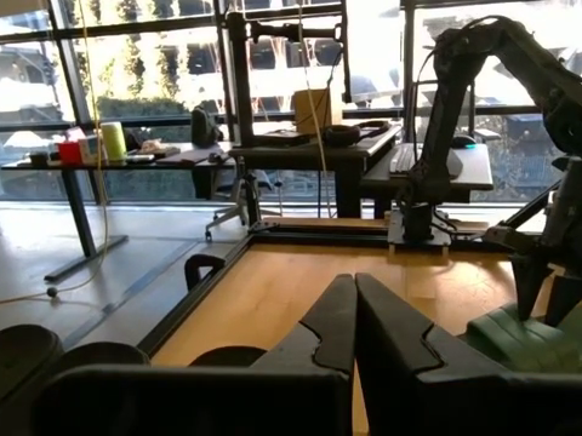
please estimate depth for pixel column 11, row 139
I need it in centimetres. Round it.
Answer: 410 centimetres
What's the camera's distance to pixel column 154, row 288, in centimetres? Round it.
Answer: 247 centimetres
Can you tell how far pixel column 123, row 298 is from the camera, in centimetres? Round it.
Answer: 239 centimetres
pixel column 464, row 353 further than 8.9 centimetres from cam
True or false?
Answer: false
